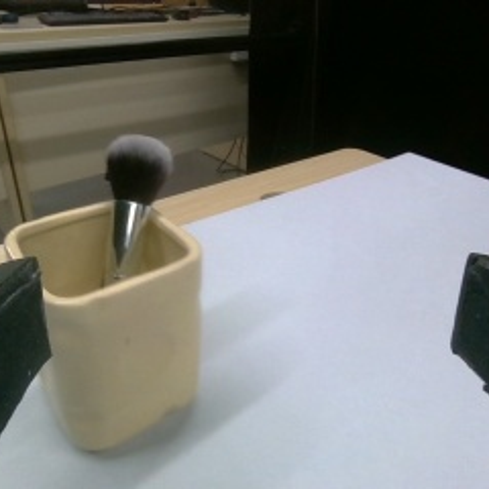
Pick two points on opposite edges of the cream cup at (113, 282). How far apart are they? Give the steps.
Real span: about 12.7 cm
Endpoints: (91, 205), (153, 423)
Apparent span = sqrt((153 - 91)^2 + (423 - 205)^2) = 227 px
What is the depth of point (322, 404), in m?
0.273
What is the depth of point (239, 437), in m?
0.252
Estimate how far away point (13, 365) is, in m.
0.078
